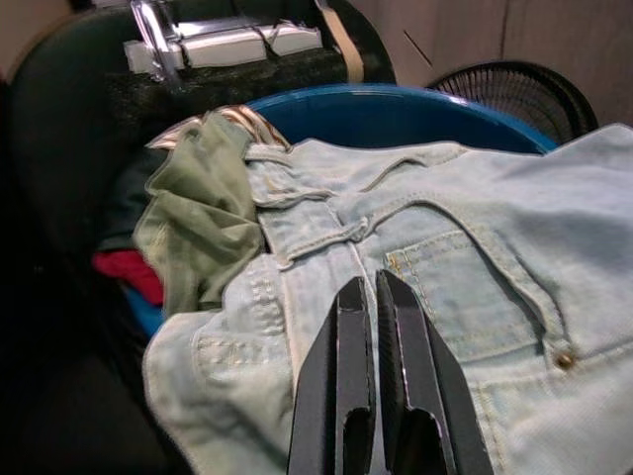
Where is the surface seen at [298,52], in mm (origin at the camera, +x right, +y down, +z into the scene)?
(-22, -185, 407)

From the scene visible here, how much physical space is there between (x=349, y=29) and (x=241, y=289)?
35.9 cm

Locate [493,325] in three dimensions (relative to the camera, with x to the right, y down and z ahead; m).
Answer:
(0.074, 0.038, 0.171)

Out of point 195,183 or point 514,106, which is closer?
point 195,183

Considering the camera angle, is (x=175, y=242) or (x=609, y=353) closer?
(x=609, y=353)

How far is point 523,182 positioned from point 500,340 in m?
0.10

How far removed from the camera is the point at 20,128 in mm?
371

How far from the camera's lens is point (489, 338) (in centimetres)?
16.8

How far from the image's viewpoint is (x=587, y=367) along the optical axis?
152 millimetres

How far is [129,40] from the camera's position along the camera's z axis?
0.38 metres

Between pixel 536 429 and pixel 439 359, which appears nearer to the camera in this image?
pixel 439 359

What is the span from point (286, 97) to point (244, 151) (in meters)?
0.11

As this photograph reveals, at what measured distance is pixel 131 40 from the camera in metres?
0.38

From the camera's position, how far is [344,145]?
40.4cm

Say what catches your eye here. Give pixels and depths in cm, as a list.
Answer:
- crumpled olive-green garment (192, 213): 23.3 cm
- red cloth (129, 275): 21.6 cm

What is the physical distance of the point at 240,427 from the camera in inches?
6.01

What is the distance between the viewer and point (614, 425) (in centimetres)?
14.1

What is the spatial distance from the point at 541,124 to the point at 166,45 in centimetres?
55.9
